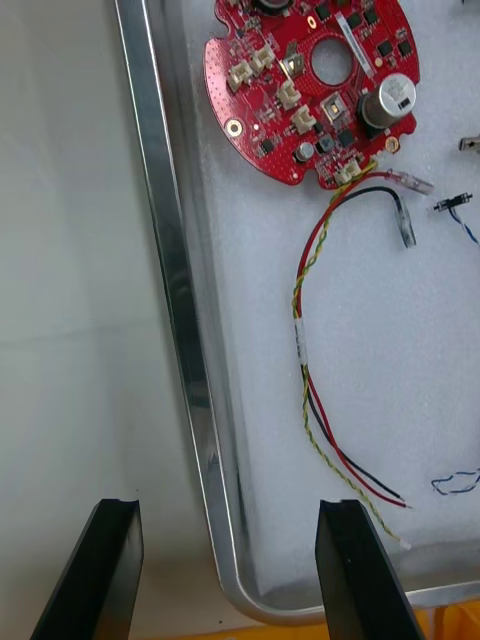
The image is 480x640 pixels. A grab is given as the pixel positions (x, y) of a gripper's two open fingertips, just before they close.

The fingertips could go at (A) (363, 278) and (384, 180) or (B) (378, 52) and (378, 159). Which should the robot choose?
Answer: B

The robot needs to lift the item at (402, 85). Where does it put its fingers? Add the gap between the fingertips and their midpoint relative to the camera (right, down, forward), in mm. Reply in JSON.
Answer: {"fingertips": [[358, 64], [403, 148]], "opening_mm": 38, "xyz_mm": [62, -88, 161]}

